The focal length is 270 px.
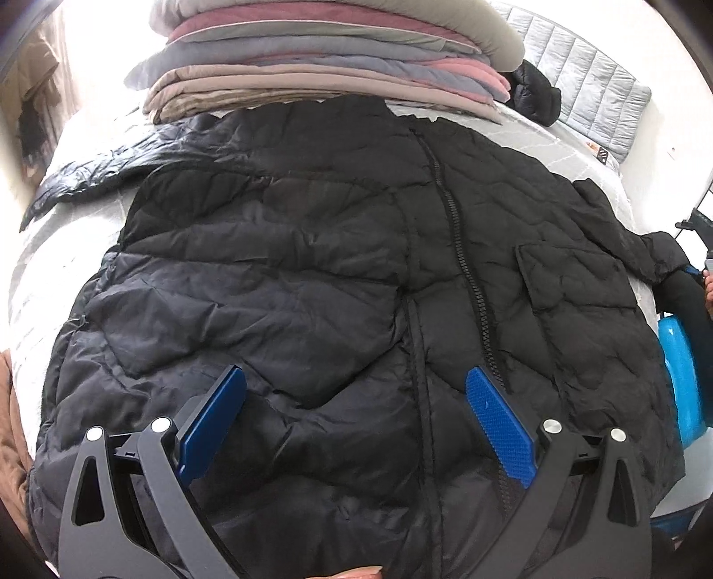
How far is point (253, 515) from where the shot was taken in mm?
74

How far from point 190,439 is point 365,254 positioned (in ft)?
0.438

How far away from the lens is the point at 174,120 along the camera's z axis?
376 mm

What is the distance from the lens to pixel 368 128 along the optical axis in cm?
31.9

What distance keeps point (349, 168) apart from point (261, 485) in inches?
10.26

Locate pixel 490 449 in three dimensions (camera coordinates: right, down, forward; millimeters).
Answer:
(69, 80, 110)

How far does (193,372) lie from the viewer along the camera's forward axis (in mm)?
108

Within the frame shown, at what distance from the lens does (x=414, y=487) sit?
0.095 m

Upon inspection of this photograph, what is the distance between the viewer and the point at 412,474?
9.8 centimetres

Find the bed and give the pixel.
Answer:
(67,250)

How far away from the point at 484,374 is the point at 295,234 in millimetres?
130

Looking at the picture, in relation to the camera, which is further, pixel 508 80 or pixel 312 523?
pixel 508 80

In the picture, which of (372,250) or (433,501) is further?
(372,250)

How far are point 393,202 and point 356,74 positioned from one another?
17.86 inches

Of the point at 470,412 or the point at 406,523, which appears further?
the point at 470,412

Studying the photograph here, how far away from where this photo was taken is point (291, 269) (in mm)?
156

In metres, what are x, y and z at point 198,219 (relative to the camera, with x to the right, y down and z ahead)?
(-0.109, -0.050, 0.167)

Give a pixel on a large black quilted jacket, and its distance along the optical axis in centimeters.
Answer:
(312,276), 15.6 centimeters

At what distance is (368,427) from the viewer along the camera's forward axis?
10.6 centimetres
